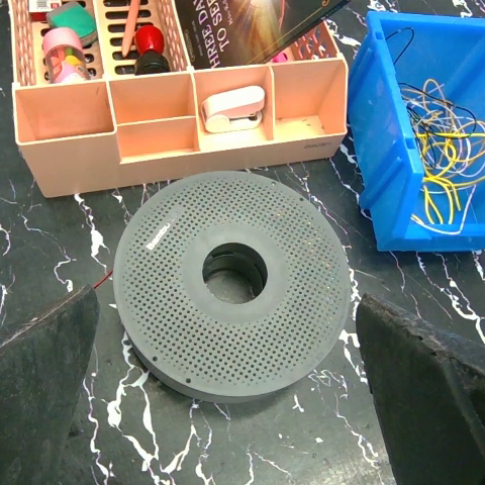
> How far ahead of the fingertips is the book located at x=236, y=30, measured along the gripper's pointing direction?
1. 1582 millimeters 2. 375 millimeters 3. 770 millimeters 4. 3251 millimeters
2
